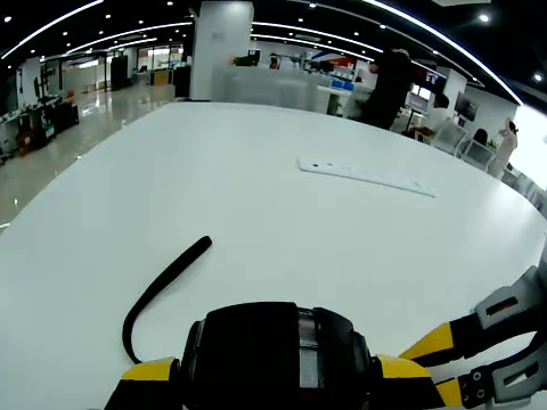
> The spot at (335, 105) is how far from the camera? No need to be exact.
345 cm.
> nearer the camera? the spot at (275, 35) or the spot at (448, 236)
The spot at (448, 236).
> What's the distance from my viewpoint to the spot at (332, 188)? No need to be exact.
35 cm.
